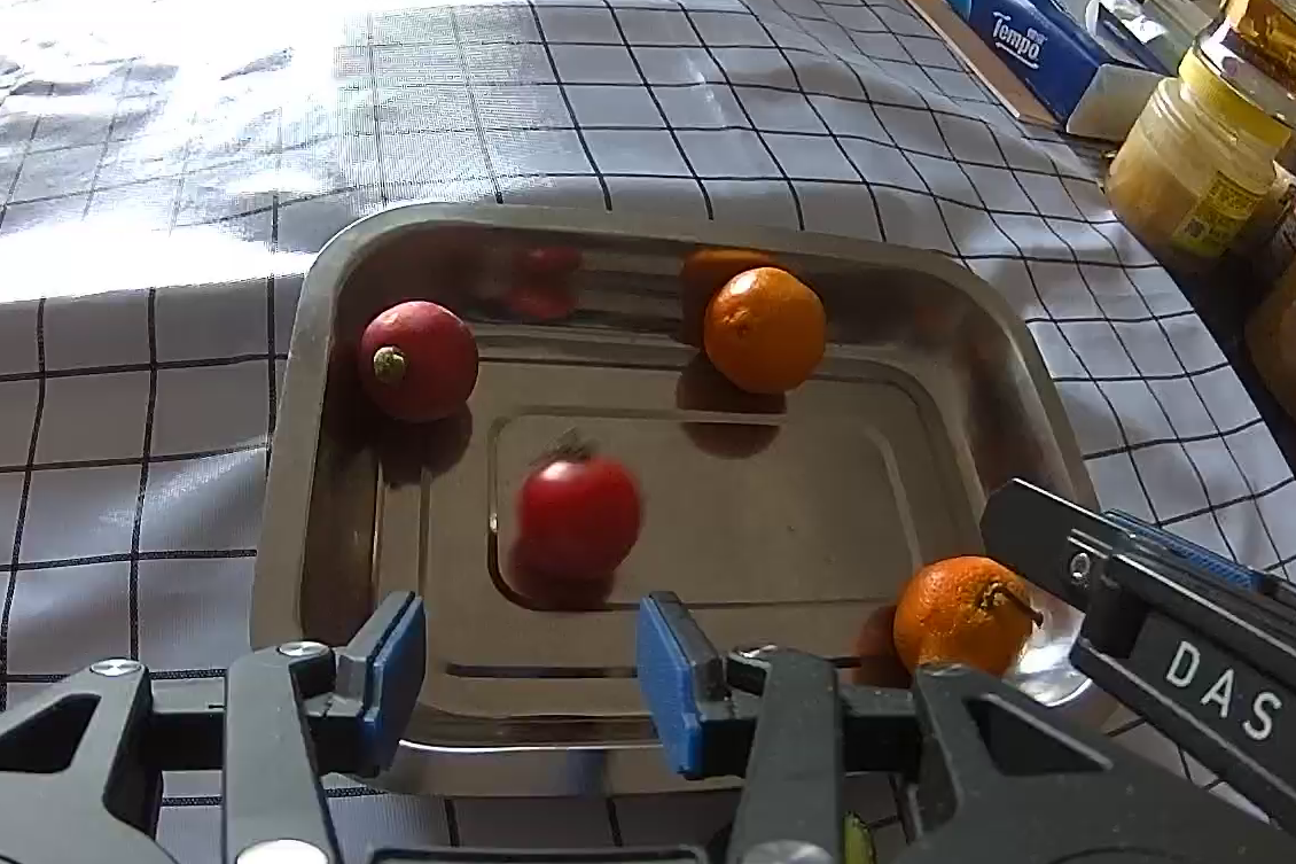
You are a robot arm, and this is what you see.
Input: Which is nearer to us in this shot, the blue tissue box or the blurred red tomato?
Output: The blurred red tomato.
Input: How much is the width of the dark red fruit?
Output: 3.4 cm.
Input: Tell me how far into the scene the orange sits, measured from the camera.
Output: 26.0 cm.
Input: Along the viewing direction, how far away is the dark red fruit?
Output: 23.6 cm.
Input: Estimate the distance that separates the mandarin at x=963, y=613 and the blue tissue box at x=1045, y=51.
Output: 40.4 cm.
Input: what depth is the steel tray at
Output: 20.9 cm.
